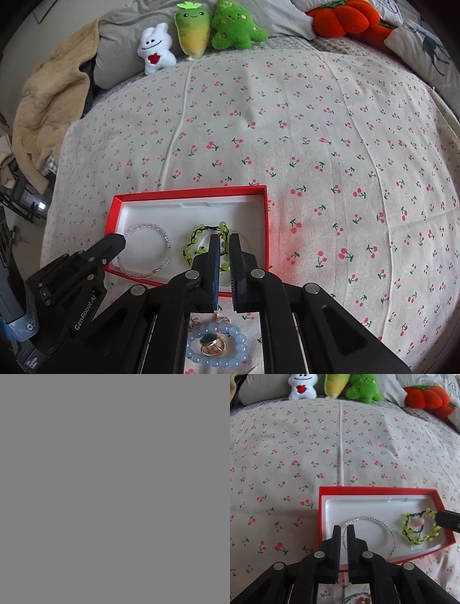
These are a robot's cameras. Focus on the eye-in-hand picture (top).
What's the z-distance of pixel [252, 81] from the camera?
Roughly 11 in.
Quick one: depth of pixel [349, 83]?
Roughly 9 in.
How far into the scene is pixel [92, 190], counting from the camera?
Roughly 12 in.
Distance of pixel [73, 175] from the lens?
Roughly 15 in.
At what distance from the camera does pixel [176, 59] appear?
Roughly 17 in.
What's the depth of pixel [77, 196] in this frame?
Roughly 12 in.
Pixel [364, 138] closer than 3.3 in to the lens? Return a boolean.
False
